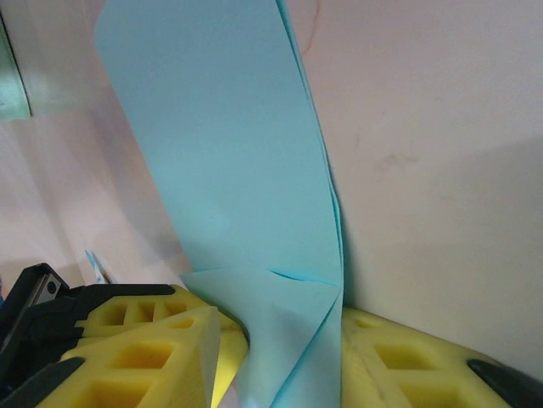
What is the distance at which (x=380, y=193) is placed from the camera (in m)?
0.070

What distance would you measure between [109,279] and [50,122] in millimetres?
188

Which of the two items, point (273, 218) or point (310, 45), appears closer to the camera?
point (310, 45)

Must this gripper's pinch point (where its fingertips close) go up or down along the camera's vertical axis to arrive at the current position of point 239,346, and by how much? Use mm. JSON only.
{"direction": "down", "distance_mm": 25}

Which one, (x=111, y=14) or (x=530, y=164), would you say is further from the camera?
(x=111, y=14)

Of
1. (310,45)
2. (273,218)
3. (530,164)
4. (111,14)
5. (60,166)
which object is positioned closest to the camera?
(530,164)

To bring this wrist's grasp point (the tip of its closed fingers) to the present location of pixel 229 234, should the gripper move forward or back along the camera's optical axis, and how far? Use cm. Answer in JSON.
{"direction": "forward", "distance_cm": 3.2}

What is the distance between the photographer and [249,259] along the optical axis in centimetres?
12.1

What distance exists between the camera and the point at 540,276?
52mm

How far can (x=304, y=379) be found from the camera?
116 millimetres

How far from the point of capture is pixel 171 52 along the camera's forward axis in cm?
11.6

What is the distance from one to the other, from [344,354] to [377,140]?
0.051 meters

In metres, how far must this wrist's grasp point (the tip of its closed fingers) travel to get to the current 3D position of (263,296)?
0.026

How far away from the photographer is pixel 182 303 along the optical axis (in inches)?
5.74

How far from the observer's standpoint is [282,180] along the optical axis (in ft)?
0.304

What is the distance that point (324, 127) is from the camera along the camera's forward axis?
0.075 metres

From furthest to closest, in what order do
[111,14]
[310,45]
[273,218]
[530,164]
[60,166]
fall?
[60,166] > [111,14] > [273,218] > [310,45] > [530,164]

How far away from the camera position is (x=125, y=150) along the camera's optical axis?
190mm

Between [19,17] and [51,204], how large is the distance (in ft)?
1.406

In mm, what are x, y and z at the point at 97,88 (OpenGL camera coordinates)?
(-101, 68, -195)

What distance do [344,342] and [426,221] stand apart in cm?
3.6

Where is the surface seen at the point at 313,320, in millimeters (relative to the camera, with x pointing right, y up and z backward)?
(13, -35, -101)

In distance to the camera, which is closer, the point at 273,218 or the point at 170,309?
the point at 273,218

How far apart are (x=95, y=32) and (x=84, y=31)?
2.2cm

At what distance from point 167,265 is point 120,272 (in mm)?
152

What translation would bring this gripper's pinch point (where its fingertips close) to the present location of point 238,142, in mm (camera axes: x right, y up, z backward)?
(-11, 53, -9)

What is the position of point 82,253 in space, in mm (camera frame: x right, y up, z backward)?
(-295, -78, -523)
